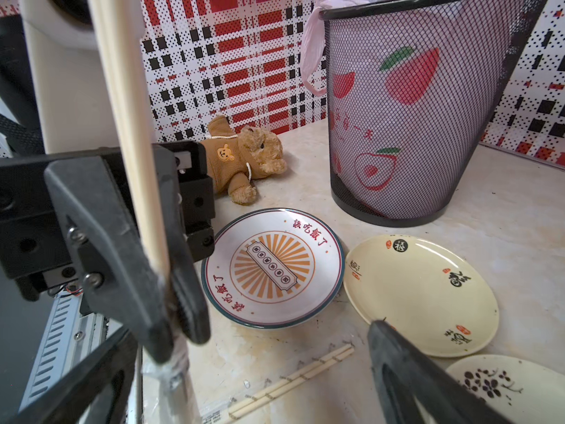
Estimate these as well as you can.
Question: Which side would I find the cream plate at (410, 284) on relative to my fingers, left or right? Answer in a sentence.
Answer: Horizontally, the cream plate at (410, 284) is offset from the gripper to the right.

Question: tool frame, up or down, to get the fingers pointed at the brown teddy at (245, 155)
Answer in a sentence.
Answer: In the gripper's frame, the vertical direction toward the brown teddy at (245, 155) is down.

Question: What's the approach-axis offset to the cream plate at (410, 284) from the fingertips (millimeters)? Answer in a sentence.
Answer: Moving straight along its axis, the tool tip reaches the level of the cream plate at (410, 284) after 164 mm.

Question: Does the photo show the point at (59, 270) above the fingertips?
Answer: Yes.

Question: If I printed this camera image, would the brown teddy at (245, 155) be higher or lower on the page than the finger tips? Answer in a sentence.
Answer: In the camera image, the brown teddy at (245, 155) appears higher than the finger tips.

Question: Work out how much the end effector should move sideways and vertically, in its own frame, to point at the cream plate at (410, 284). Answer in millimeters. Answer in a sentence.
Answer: The alignment correction needed for the cream plate at (410, 284) in the gripper frame is 198 mm to the right and 123 mm down.

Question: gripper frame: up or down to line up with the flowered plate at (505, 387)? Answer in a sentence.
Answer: To aim directly at the flowered plate at (505, 387), the end effector must shift, in its own frame, down.

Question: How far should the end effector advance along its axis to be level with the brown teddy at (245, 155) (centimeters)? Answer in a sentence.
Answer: The forward distance from the fingertips along the tool axis to the brown teddy at (245, 155) is 42.8 cm.

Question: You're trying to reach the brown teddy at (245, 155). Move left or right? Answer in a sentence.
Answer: The brown teddy at (245, 155) is positioned to the gripper's left.

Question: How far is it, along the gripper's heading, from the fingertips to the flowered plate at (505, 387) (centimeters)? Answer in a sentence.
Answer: Moving straight along its axis, the tool tip reaches the level of the flowered plate at (505, 387) after 6.0 cm.

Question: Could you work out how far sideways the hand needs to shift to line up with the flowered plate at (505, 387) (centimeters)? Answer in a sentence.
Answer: I need to move sideways to line up with the flowered plate at (505, 387), and the move is 22.3 cm to the right.

